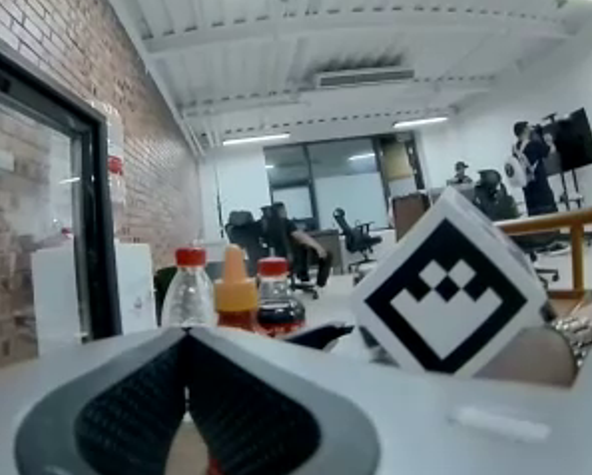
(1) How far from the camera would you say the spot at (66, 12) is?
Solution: 82.7 centimeters
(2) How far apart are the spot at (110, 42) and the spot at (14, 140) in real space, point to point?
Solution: 177.2 centimeters
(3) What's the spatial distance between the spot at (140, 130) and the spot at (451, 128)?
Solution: 497.2 centimeters
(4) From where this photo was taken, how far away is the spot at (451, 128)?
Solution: 500.6 centimeters
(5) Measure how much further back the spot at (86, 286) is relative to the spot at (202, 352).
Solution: 22.3 centimeters
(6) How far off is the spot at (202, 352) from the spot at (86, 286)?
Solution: 32.0 centimeters
